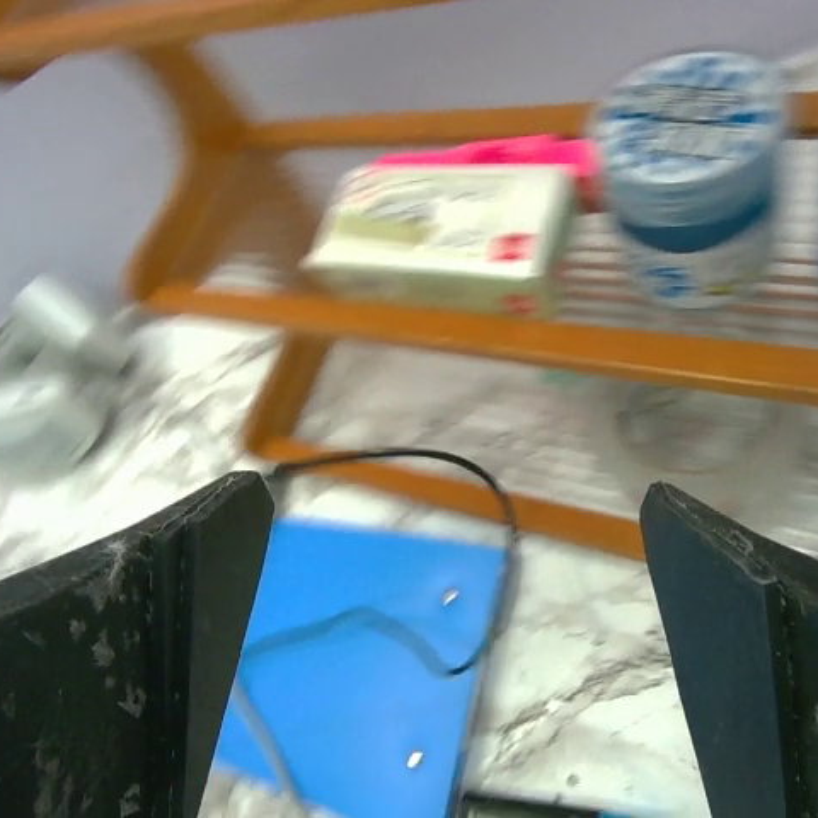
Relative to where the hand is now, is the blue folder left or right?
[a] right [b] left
[b]
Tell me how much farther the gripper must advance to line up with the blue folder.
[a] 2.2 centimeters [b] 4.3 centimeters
[b]
